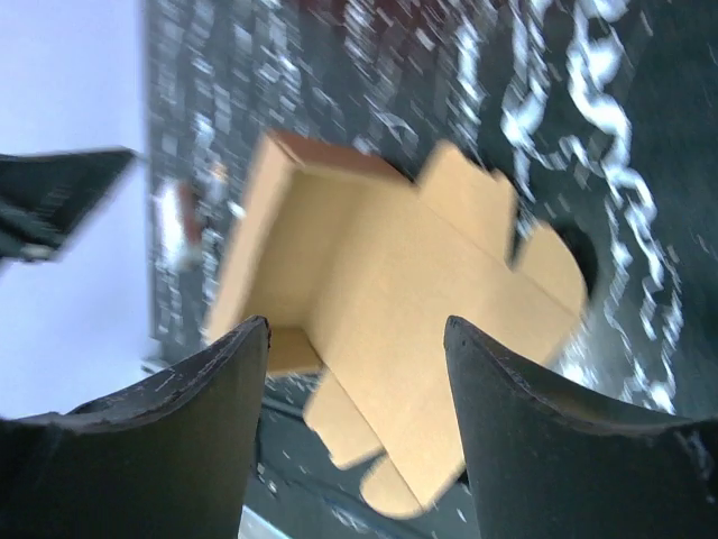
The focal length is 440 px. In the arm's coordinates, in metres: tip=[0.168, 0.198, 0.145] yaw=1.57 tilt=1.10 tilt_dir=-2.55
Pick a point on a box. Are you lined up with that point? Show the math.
Box: at (357, 258)
Where the gripper would land if lowered straight down: (548, 300)
Error right in the picture ≈ -0.154 m
Error up in the picture ≈ 0.024 m
Picture right, in the arm's axes = (cos(yaw), sin(yaw)) = (cos(1.57), sin(1.57)) = (0.001, 1.000)
Picture up, in the arm's axes = (-sin(yaw), cos(yaw)) = (-1.000, 0.001)
Move = error right × picture right + error up × picture up = -0.154 × (0.001, 1.000) + 0.024 × (-1.000, 0.001) = (-0.024, -0.154) m
New position = tip + move = (0.168, 0.198) + (-0.024, -0.154) = (0.144, 0.044) m
Length of the move = √((-0.024)² + (-0.154)²) = 0.156 m
Lined up (within 0.02 m)? 0.156 ≥ 0.02, so no
